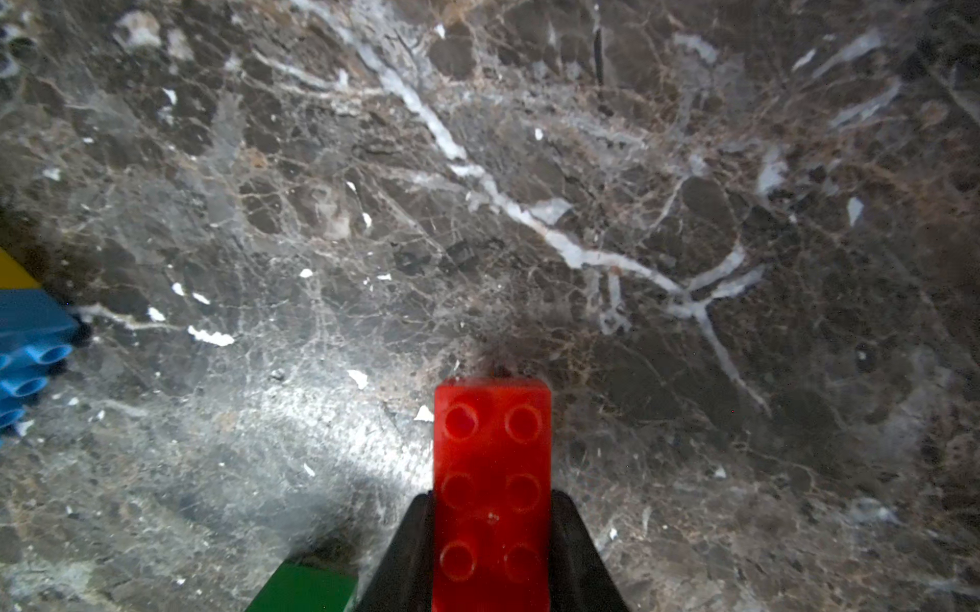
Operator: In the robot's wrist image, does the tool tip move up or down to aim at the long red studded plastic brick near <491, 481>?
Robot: Up
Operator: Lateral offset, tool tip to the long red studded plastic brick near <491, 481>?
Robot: 1 mm right
